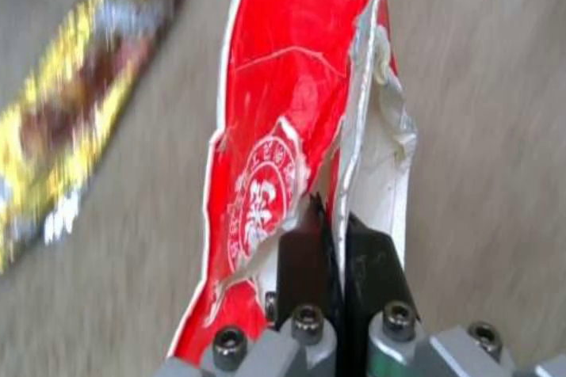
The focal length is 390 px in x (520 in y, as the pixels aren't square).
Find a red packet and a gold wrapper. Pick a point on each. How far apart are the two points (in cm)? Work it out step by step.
Red packet: pixel (311, 119), depth ≈ 13.8 cm
Gold wrapper: pixel (16, 190), depth ≈ 27.0 cm
Gap across the image ≈ 20.1 cm
Depth gap = 27.0 − 13.8 = 13.2 cm
Distance = √(gap across the image² + depth gap²) = √(20.1² + 13.2²) = 24.0 cm
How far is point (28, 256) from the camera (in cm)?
27.0
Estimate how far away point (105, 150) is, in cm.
28.6
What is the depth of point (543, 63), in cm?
25.4
